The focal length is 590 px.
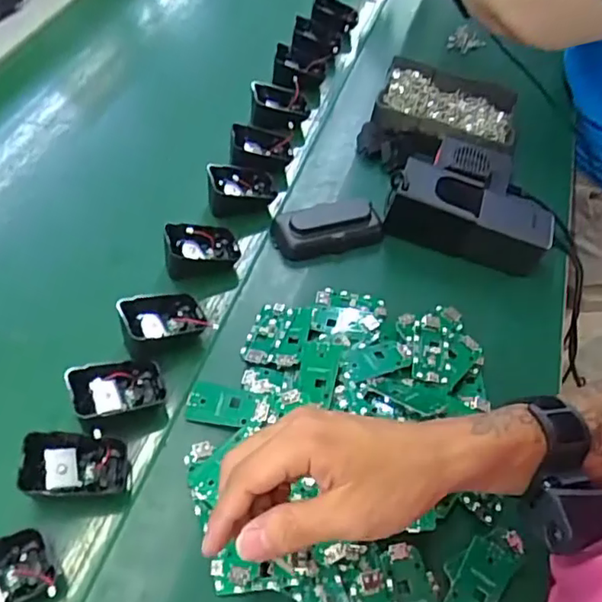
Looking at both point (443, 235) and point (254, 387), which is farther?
point (443, 235)

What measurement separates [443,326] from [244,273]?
0.622ft

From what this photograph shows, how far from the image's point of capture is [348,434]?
0.305 meters

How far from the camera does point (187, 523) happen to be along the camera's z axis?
1.351 feet

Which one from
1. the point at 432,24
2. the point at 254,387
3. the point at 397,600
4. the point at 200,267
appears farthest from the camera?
the point at 432,24

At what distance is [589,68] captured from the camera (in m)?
0.701

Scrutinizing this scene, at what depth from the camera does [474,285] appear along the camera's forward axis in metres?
0.593

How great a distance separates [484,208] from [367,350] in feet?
0.644

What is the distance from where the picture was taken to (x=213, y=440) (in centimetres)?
45.1

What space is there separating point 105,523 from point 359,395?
207 millimetres

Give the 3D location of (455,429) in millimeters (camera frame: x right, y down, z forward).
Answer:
(87, 72, 332)

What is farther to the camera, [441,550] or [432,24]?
[432,24]

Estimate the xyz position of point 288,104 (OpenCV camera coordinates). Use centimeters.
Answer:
(-1.5, -23.6, 71.2)

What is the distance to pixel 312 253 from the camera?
570 mm

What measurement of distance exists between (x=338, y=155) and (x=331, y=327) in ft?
0.807

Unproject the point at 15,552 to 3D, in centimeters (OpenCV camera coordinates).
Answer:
(-18.4, 16.2, 38.2)

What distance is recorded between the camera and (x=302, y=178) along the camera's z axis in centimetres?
64.4

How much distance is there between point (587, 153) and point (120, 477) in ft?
2.324

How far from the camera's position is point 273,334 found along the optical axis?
507mm

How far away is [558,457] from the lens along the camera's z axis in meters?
0.355

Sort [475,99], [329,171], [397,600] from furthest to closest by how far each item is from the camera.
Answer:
[475,99] → [329,171] → [397,600]

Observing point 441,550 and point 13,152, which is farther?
point 13,152

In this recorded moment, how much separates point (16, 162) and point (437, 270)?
0.451m
